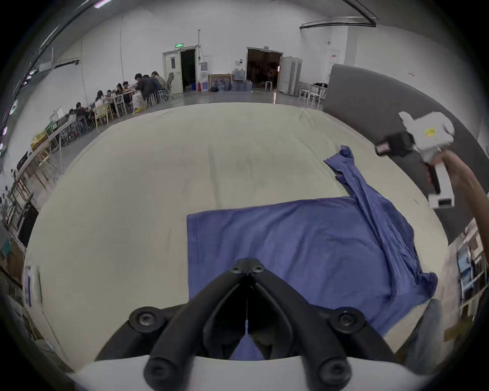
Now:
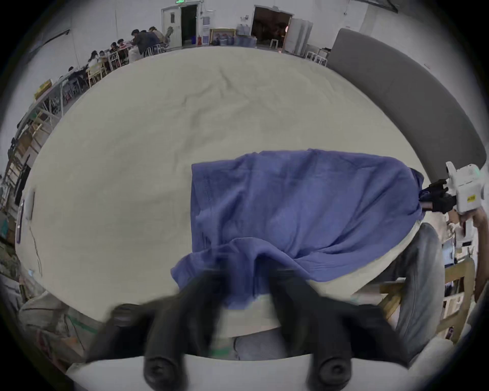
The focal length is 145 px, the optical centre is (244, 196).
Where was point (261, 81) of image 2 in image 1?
[258, 180]
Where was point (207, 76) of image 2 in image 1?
[193, 176]
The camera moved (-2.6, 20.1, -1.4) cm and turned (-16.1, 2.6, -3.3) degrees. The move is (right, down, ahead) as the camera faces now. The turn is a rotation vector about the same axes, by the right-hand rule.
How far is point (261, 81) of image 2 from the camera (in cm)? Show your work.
In image 1: (258, 180)
Lens distortion: too large to triangulate
Depth ≈ 33.3 cm
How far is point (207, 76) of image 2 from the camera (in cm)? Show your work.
In image 1: (193, 176)
Lens distortion: too large to triangulate
Depth ≈ 32.3 cm
